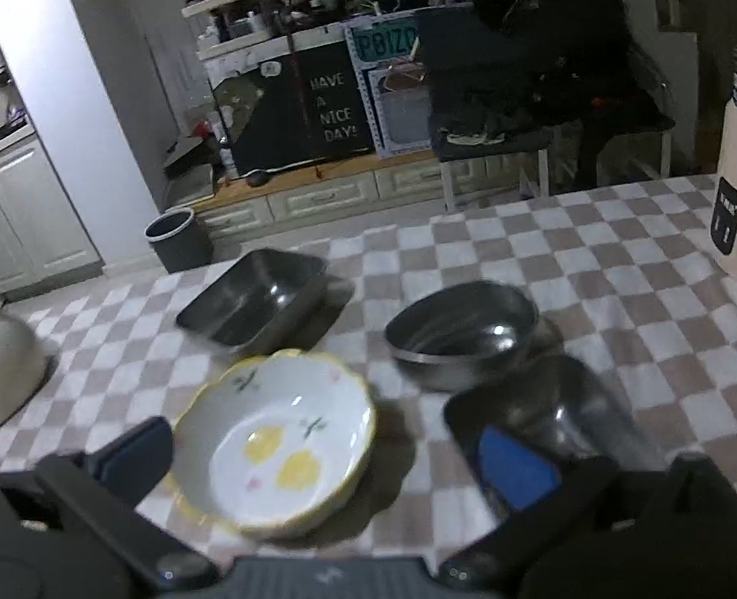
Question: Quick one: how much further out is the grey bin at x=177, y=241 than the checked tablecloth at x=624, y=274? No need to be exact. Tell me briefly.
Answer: Approximately 5 ft.

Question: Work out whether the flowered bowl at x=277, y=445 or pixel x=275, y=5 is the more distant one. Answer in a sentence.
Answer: Pixel x=275, y=5 is farther.

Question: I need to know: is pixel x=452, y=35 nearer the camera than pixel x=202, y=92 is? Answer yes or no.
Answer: yes

